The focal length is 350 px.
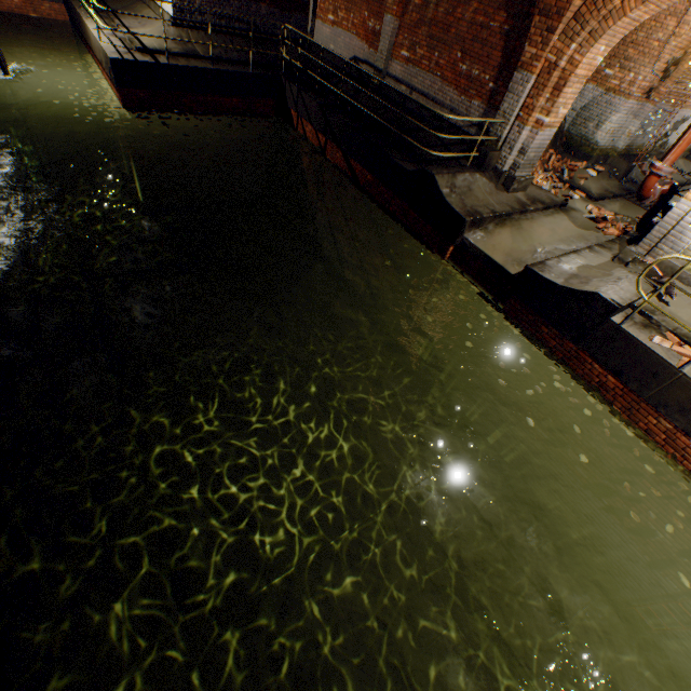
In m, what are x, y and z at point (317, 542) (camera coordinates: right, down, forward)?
(-0.59, 4.19, 7.35)

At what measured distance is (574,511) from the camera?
7.41 m

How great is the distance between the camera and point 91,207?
12852 mm

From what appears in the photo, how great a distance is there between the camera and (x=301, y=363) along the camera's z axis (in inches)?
410

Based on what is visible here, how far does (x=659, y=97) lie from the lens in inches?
419

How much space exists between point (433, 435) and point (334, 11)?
14.5m

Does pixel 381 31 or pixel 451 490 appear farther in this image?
pixel 381 31

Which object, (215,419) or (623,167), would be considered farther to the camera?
(623,167)

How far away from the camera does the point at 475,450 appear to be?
887 centimetres

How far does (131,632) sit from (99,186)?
1478 cm

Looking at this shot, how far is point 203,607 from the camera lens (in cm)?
627

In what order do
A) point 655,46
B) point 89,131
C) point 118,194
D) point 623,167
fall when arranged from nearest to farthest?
point 655,46 → point 623,167 → point 118,194 → point 89,131

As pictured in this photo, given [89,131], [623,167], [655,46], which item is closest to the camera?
[655,46]

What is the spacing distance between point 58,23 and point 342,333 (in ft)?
60.4

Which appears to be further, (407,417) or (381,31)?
(381,31)

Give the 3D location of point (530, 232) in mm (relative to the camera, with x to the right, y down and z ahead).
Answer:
(4300, -2620, 8023)

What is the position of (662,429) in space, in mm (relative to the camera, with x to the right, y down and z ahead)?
(5206, 1375, 5676)

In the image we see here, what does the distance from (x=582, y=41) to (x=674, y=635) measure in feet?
37.8

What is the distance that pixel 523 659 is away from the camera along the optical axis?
6.68 meters

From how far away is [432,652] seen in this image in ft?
21.9

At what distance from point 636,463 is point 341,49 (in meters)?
14.9

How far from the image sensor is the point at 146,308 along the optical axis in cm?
1075

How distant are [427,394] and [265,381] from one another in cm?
459
